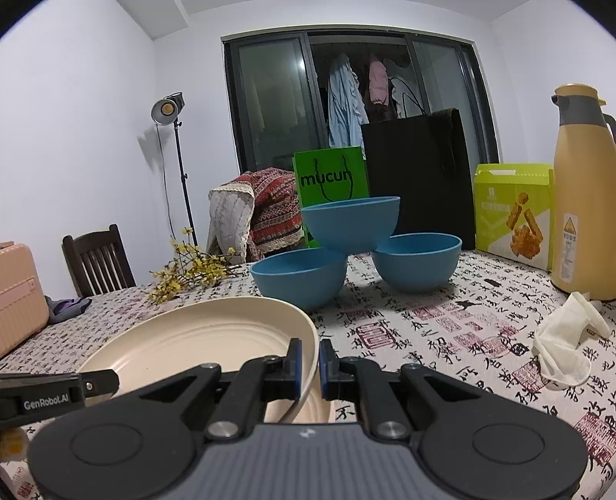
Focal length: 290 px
From where the picture was taken, the point at (469, 115) is about 2.12 m away.
The difference in camera distance, the point at (146, 190) minus the point at (478, 310), is 1.32 m.
From the point at (213, 388) to the point at (478, 310) it is 0.36 m.
